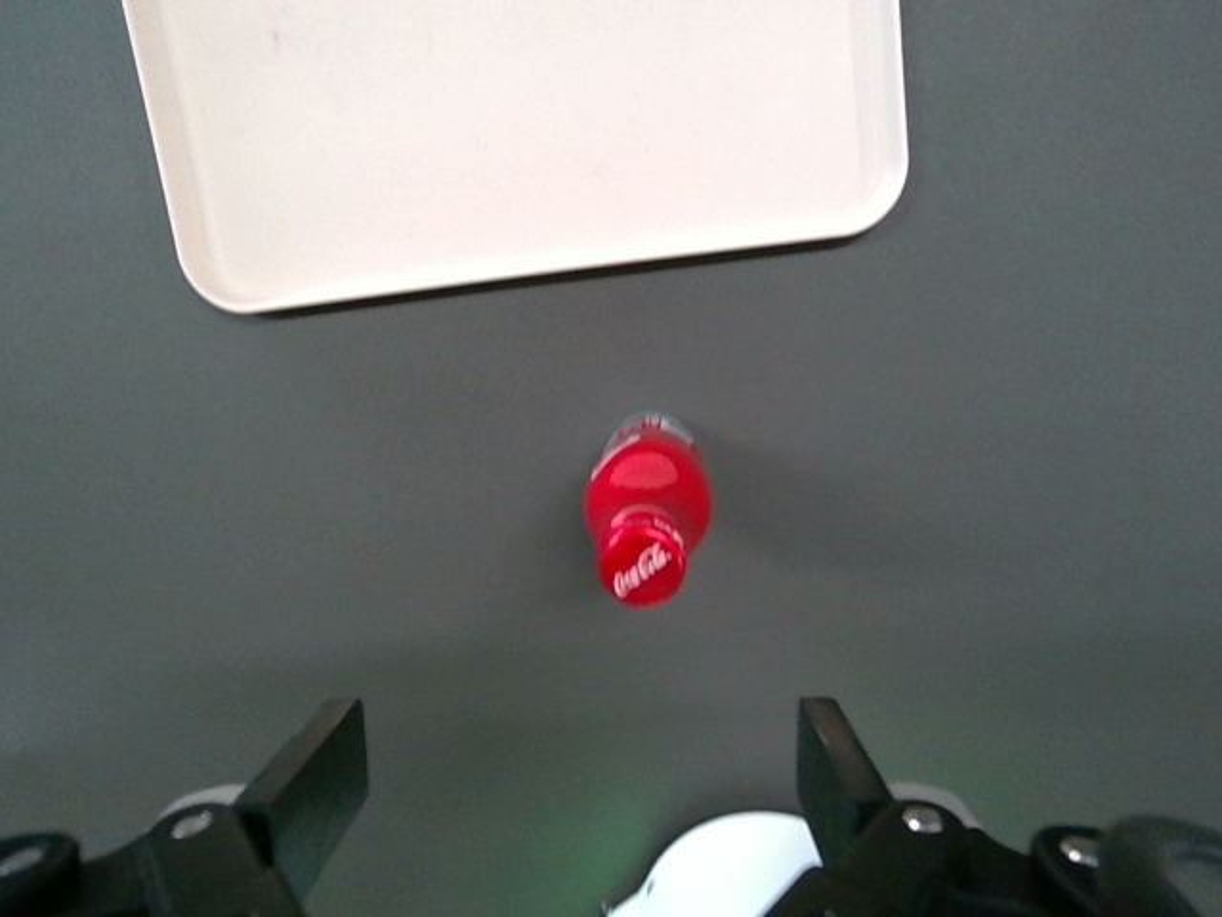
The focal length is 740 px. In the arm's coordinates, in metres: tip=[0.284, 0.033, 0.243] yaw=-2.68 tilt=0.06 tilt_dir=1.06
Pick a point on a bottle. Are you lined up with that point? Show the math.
Bottle: at (659, 520)
Where the gripper would land: (600, 597)
Error right in the image: about 0.018 m
Error up in the image: about 0.022 m
Image right, in the arm's axes = (cos(yaw), sin(yaw)) = (cos(-2.68), sin(-2.68)) = (-0.895, -0.445)
Image up, in the arm's axes = (-sin(yaw), cos(yaw)) = (0.445, -0.895)
Move = error right * image right + error up * image up = 0.018 * (-0.895, -0.445) + 0.022 * (0.445, -0.895) = (-0.006, -0.028) m
Goal = tip + move = (0.284, 0.033) + (-0.006, -0.028) = (0.278, 0.005) m
Length of the move = sqrt((-0.006)^2 + (-0.028)^2) = 0.029 m
Lined up (within 0.02 m)? 0.029 >= 0.02, so no
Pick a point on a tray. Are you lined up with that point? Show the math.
Tray: at (375, 148)
Where the gripper would land: (600, 597)
Error right in the image: about -0.126 m
Error up in the image: about 0.180 m
Image right, in the arm's axes = (cos(yaw), sin(yaw)) = (cos(-2.68), sin(-2.68)) = (-0.895, -0.445)
Image up, in the arm's axes = (-sin(yaw), cos(yaw)) = (0.445, -0.895)
Move = error right * image right + error up * image up = -0.126 * (-0.895, -0.445) + 0.180 * (0.445, -0.895) = (0.193, -0.105) m
Goal = tip + move = (0.284, 0.033) + (0.193, -0.105) = (0.477, -0.072) m
Length of the move = sqrt(0.193^2 + (-0.105)^2) = 0.220 m
Lined up (within 0.02 m)? 0.220 >= 0.02, so no
